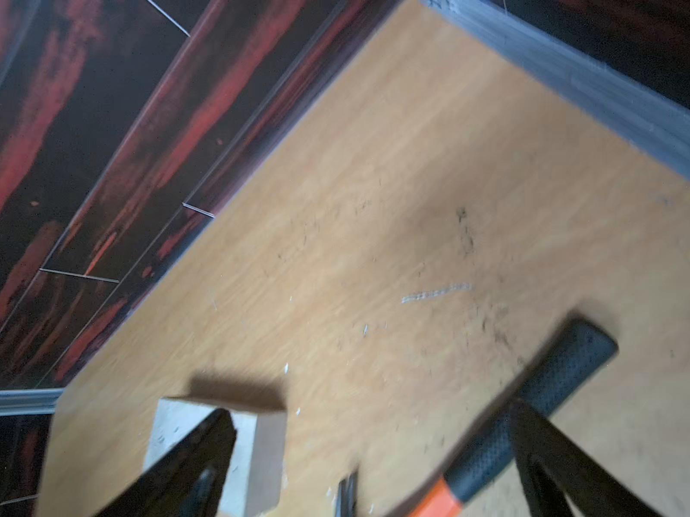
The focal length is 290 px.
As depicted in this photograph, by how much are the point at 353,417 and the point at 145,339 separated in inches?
19.05

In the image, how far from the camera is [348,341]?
29.0cm

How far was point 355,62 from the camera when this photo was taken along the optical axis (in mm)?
417

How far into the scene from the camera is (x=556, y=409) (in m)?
0.18

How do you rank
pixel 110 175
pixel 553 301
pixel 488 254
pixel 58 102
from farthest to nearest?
pixel 110 175
pixel 58 102
pixel 488 254
pixel 553 301

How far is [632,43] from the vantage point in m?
0.20

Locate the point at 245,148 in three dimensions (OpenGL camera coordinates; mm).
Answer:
(-166, 172, -498)

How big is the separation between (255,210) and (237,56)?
0.19 meters

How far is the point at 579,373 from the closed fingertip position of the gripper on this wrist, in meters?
0.16

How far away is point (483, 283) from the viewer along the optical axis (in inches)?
8.92

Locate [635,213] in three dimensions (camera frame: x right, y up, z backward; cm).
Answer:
(19.3, 2.8, -17.9)

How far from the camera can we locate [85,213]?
0.48 m

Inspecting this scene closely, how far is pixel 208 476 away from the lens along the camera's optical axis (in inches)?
3.48

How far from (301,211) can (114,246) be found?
0.39m

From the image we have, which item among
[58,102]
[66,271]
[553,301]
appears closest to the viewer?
[553,301]

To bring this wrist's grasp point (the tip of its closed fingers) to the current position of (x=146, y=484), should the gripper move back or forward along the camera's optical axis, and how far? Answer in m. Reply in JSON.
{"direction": "back", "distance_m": 0.026}

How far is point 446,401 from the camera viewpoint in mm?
220

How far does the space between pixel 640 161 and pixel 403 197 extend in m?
0.18

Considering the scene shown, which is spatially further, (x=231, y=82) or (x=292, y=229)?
(x=231, y=82)

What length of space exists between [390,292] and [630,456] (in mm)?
185

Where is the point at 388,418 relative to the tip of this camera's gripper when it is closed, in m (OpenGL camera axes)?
(0.031, -0.077, -0.149)

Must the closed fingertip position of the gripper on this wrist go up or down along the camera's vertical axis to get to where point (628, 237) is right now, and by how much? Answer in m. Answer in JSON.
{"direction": "up", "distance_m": 0.063}

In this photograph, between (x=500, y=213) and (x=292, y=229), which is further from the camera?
(x=292, y=229)

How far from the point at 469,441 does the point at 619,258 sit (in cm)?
15.4

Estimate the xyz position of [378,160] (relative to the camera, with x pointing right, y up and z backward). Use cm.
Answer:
(4.1, 10.6, -33.3)

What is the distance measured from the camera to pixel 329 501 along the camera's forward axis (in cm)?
25.7

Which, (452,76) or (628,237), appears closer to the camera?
(628,237)
